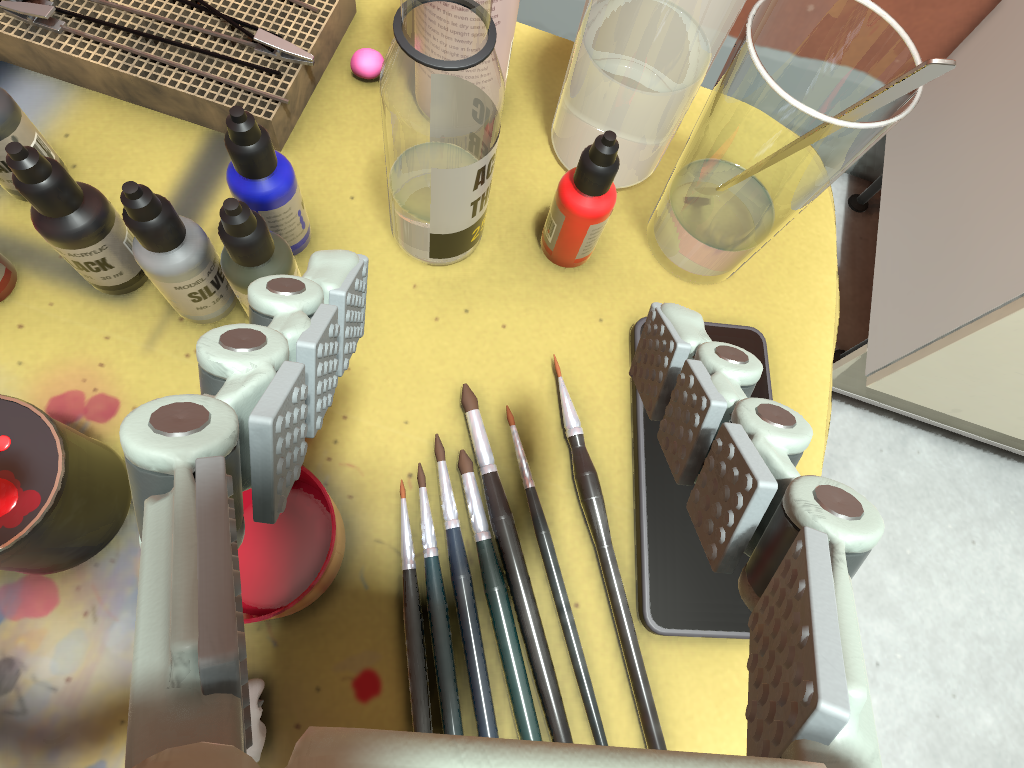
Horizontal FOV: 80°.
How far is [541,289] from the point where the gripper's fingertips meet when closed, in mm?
197

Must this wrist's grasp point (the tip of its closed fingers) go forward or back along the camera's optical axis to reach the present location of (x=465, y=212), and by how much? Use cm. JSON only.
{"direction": "forward", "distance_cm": 14.5}

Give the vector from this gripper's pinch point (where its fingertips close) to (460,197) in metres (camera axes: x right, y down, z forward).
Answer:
(-0.022, -0.076, 0.131)

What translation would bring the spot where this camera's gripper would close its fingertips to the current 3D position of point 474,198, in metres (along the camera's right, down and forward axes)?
(-0.016, -0.077, 0.139)

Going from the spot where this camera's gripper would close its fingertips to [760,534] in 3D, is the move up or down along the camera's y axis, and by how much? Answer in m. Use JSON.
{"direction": "down", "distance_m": 0.037}

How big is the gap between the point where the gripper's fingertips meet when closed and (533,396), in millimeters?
170

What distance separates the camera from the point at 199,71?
327 millimetres

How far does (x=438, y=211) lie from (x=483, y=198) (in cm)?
2.4

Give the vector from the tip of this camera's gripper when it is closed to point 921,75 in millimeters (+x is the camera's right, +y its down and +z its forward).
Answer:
(131, -88, 45)

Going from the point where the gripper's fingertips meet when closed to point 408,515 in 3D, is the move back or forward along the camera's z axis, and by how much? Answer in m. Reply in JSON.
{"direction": "forward", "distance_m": 0.136}

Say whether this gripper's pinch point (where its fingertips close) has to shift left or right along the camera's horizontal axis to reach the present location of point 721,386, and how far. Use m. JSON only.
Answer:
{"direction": "right", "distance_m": 0.044}

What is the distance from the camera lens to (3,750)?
238 mm

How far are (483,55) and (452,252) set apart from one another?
0.11 metres

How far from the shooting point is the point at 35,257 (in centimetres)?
30.7

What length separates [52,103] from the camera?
33.8 centimetres

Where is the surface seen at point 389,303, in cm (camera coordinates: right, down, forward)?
(-6.5, -4.3, 32.5)

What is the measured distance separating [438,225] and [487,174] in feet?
0.12

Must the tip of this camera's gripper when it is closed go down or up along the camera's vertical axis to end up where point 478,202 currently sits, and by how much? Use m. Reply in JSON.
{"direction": "up", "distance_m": 0.078}

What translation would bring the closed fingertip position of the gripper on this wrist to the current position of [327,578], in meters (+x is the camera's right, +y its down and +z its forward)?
(-0.075, 0.090, 0.104)

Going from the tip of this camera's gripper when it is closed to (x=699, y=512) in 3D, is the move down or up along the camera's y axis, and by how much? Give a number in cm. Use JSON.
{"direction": "down", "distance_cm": 3.4}
